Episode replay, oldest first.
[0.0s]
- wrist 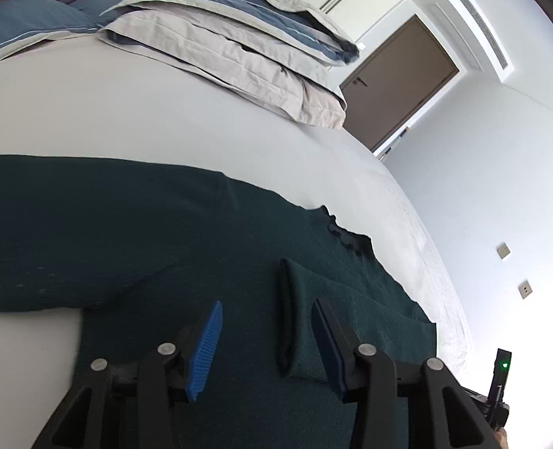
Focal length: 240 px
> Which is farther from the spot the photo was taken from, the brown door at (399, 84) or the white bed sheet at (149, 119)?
brown door
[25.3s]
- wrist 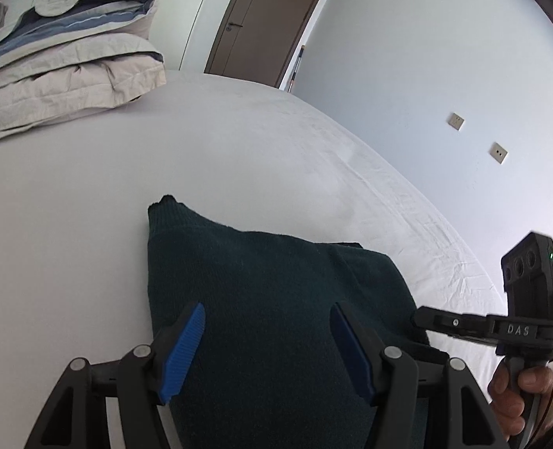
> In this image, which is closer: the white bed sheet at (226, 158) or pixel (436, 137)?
white bed sheet at (226, 158)
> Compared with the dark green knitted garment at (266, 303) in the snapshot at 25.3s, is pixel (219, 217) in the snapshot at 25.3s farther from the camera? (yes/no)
yes
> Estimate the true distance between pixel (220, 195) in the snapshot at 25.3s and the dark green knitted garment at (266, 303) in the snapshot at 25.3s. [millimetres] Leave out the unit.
172
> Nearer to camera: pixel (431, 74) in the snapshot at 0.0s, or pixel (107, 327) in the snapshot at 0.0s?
pixel (107, 327) in the snapshot at 0.0s
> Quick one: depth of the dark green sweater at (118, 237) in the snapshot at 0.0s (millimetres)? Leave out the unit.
127
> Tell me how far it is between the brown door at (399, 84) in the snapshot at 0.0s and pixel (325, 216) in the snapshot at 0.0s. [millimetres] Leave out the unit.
2671
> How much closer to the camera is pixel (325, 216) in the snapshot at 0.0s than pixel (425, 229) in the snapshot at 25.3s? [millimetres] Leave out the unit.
135
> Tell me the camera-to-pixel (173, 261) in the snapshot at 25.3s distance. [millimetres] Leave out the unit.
160
